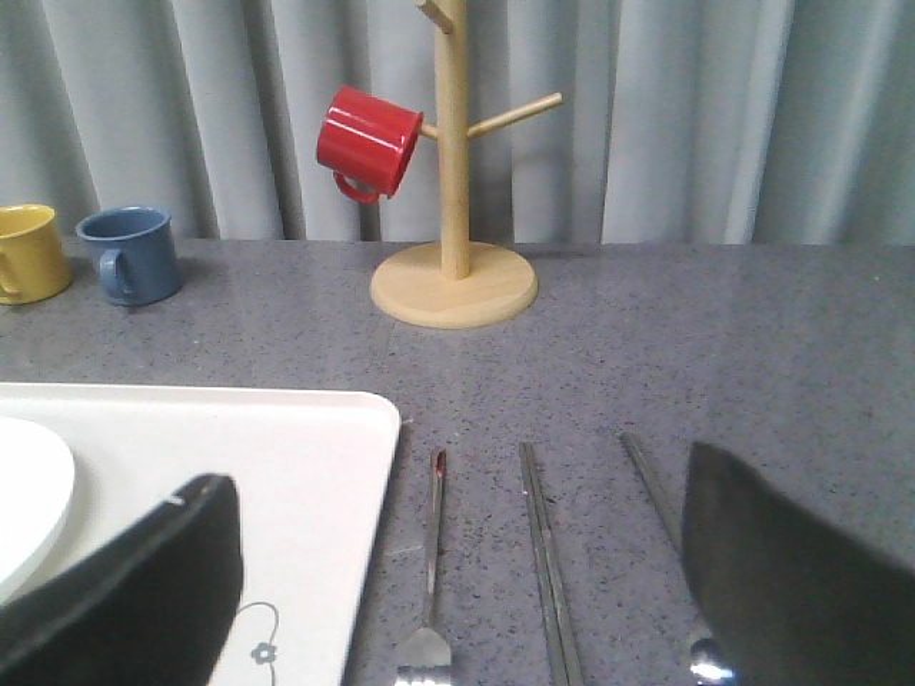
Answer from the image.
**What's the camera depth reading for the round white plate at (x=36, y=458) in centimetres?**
In this image, the depth of the round white plate is roughly 43 centimeters.

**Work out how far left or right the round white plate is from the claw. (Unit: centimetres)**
To line the gripper up with the round white plate, it needs to move 26 centimeters left.

